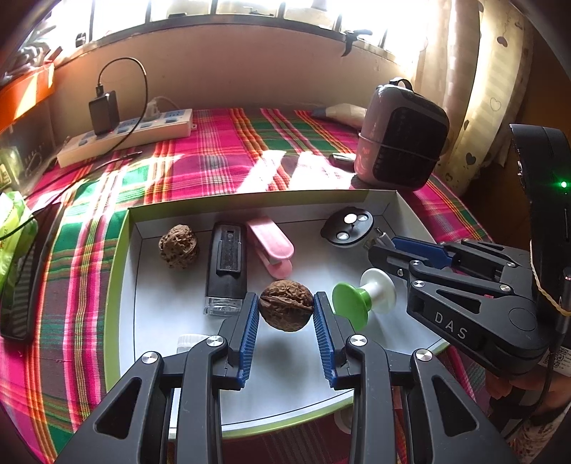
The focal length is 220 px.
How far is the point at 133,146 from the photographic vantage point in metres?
0.250

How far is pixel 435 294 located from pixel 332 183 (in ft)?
0.612

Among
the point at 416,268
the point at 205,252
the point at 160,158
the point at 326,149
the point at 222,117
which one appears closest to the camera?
the point at 416,268

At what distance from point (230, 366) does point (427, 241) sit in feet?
0.597

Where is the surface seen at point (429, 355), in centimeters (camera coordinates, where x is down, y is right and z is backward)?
(4.3, 5.5, -6.2)

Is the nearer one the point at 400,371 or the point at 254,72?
the point at 400,371

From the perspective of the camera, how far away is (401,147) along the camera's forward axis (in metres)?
0.208

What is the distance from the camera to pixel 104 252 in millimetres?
140

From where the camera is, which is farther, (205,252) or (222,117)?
(222,117)

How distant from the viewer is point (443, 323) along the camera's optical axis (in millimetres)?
78

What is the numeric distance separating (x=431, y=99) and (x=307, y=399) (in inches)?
22.58

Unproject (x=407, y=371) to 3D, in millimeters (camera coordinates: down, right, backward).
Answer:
(47, 45, -61)

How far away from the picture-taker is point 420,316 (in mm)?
93

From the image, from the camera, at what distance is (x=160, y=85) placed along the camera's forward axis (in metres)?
0.310

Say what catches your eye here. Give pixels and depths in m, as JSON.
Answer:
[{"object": "round black disc", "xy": [348, 226], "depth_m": 0.177}, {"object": "brown walnut", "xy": [286, 310], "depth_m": 0.109}, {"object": "green-and-white spool", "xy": [360, 298], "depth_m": 0.119}, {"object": "pink clip", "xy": [273, 246], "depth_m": 0.143}, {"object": "white box", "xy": [136, 228], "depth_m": 0.142}]

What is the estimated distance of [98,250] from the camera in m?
0.139

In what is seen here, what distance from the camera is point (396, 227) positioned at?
203 mm

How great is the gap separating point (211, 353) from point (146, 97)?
347 mm
